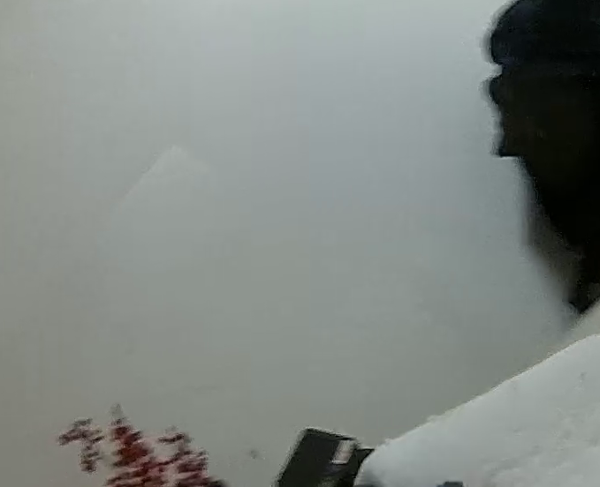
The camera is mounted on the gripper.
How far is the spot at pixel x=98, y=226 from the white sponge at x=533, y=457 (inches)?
approx 44.3 inches

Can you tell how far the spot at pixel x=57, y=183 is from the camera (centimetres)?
121.5 centimetres from the camera.

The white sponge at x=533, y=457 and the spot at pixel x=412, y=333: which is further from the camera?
It's the spot at pixel x=412, y=333.

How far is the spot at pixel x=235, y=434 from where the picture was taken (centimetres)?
101.5 centimetres, roughly.

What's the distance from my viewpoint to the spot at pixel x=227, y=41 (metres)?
I'd say 1.431 metres.

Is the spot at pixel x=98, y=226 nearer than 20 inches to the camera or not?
Nope.

